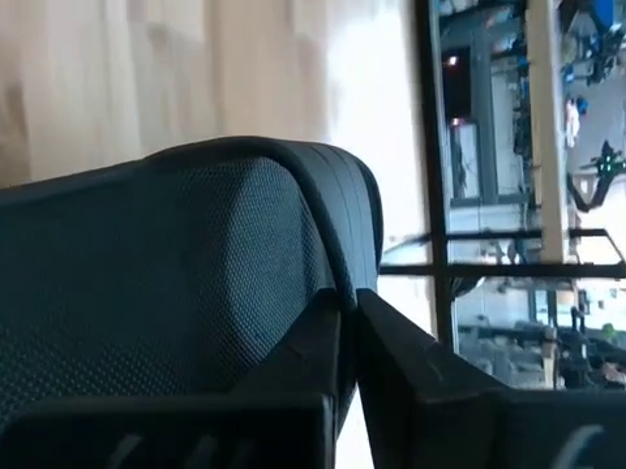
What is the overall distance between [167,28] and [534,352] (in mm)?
3788

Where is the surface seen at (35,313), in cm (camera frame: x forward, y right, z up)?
(9.9, -6.6, -1.9)

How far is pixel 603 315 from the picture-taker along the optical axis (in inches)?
156.85

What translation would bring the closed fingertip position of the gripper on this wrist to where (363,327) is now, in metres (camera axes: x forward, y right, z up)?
(-0.023, 0.000, 0.000)

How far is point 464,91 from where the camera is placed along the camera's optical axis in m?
2.836

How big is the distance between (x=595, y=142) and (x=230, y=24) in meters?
4.128

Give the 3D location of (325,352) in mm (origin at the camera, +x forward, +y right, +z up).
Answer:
(70, 2, -20)

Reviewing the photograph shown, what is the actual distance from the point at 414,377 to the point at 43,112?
0.487 feet

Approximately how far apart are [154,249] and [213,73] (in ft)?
0.429

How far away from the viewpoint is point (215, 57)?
217mm

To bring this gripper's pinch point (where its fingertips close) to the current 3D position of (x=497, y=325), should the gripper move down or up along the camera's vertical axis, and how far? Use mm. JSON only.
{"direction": "down", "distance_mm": 775}

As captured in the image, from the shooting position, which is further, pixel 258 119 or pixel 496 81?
pixel 496 81

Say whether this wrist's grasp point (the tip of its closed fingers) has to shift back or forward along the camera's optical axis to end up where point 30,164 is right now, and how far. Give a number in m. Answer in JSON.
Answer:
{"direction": "forward", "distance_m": 0.030}

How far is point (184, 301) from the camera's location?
0.116 meters

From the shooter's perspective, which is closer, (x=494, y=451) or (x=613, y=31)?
(x=494, y=451)

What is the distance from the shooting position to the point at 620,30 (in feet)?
10.353

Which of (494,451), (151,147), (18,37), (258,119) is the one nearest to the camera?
(494,451)

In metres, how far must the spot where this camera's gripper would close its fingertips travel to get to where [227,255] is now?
0.039

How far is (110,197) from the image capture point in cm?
11.4

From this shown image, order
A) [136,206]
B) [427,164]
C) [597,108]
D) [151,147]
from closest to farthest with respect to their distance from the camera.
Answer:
[136,206]
[151,147]
[427,164]
[597,108]

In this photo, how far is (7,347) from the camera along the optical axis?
94 millimetres

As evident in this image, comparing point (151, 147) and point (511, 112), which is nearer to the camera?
point (151, 147)

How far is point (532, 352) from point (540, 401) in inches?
151.86

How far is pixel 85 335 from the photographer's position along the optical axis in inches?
4.09

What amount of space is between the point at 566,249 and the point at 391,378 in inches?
9.93

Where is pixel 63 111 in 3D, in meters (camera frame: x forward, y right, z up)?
(0.149, -0.089, 0.044)

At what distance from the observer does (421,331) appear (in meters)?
0.080
